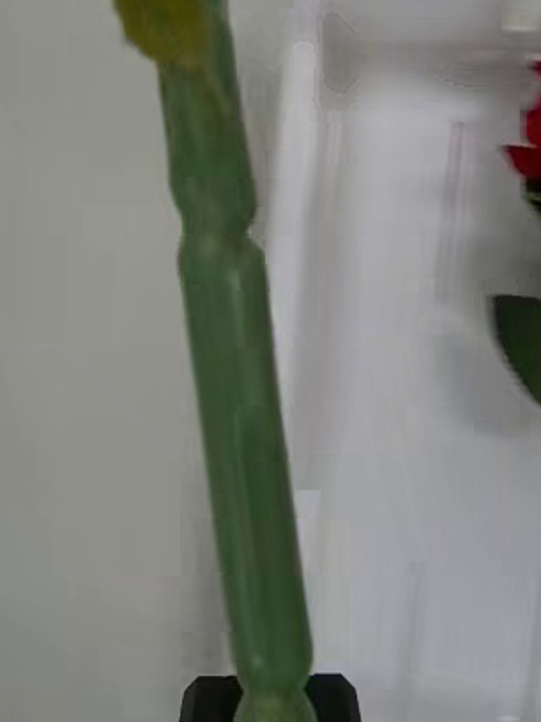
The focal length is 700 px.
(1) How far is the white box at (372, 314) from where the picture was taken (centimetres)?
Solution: About 29.2 cm
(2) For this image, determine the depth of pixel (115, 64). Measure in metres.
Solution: About 0.309 m
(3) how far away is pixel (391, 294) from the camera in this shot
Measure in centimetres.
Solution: About 29.1 cm
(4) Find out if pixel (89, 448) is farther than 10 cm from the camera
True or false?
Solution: True
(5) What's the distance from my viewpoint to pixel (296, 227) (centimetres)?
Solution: About 27.7 cm
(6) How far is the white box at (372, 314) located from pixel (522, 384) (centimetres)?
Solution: About 6.7 cm
